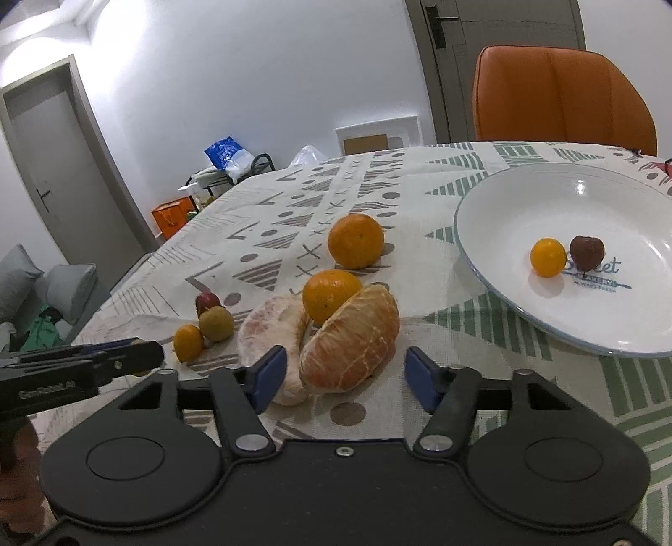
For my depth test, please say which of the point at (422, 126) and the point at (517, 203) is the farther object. the point at (422, 126)
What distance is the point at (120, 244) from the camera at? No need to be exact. 220 cm
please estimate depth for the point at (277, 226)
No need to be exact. 33 cm
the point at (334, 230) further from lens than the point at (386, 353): yep
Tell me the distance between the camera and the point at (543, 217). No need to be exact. 21 cm
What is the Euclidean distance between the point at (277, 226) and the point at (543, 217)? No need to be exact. 26 cm
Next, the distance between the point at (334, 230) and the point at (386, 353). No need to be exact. 11 cm
